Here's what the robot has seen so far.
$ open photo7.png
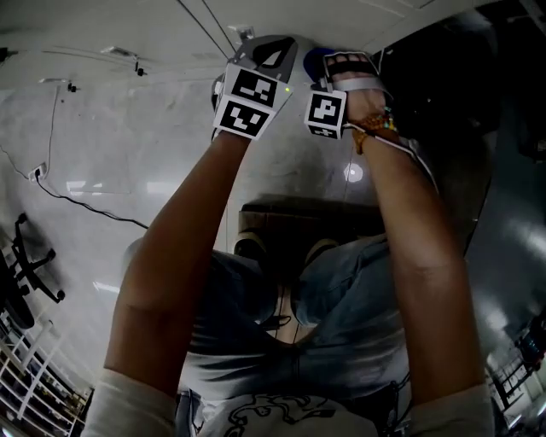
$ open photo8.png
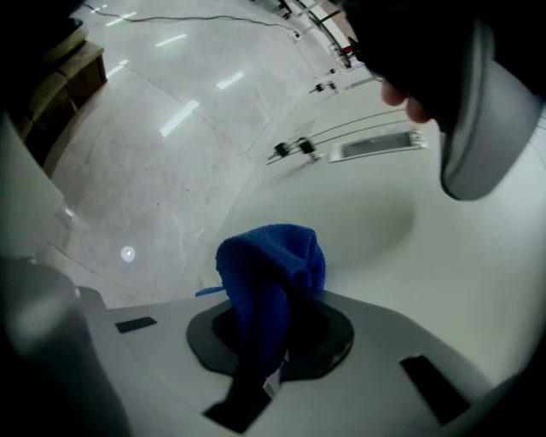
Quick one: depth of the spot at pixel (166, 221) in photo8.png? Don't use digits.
Twenty-two centimetres
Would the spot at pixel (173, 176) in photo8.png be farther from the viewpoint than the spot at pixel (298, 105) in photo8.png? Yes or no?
No
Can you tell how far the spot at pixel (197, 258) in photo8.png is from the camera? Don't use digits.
Twenty-six centimetres
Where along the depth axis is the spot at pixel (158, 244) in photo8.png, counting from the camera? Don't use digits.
Twenty-one centimetres
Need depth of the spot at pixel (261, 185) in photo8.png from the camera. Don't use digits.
Twenty-four centimetres
